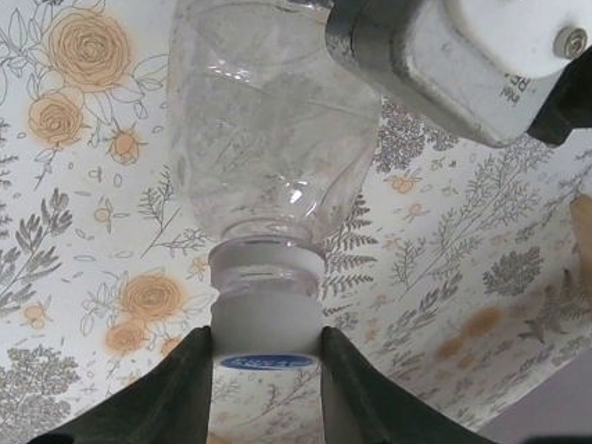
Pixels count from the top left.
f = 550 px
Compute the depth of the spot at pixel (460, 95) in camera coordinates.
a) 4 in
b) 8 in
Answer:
a
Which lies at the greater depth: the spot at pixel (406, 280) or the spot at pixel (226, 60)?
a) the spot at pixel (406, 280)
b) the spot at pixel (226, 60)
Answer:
a
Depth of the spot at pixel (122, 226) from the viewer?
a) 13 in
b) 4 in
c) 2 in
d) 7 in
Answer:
a
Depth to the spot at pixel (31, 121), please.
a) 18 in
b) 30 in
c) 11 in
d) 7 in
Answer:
c
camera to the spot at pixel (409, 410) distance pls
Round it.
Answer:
3 in.
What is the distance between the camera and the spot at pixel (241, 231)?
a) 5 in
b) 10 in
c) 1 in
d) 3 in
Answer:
a
